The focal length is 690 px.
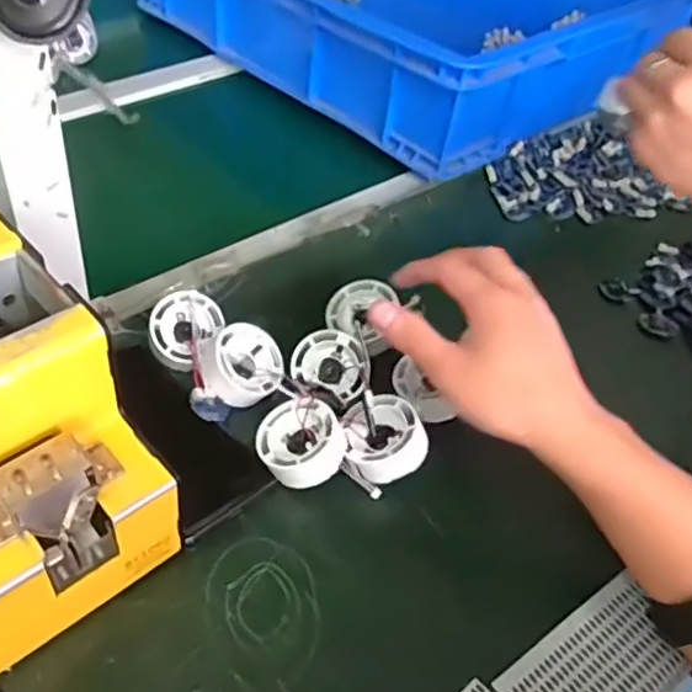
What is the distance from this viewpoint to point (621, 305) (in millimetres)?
632

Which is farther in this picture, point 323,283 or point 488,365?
point 323,283

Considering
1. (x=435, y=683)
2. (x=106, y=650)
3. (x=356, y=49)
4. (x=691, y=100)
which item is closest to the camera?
(x=106, y=650)

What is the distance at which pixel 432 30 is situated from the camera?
1.065 m

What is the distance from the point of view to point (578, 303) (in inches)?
25.69

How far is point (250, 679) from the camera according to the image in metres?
0.351

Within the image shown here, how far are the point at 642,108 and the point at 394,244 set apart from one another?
0.219 m

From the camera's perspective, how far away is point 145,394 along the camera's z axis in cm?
49.3

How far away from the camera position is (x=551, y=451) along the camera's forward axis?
386 mm

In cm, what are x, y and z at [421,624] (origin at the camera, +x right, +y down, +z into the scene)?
(4.6, 17.9, 43.6)

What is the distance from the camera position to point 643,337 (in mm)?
612

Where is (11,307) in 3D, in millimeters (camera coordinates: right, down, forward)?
(-191, -22, 370)

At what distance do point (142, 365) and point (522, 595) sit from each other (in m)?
0.307

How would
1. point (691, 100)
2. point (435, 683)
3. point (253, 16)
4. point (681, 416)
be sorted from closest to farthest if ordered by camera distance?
point (435, 683), point (691, 100), point (681, 416), point (253, 16)

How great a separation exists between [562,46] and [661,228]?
20.1cm

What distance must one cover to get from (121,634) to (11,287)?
203 mm

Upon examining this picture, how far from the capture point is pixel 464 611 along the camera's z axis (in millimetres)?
445

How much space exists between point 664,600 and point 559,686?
7.1cm

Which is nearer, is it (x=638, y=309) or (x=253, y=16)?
(x=638, y=309)

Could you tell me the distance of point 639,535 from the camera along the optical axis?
376 mm

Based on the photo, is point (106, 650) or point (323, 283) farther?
point (323, 283)

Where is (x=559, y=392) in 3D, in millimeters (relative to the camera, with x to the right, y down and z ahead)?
(112, 27, 390)

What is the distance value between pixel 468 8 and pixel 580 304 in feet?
1.885
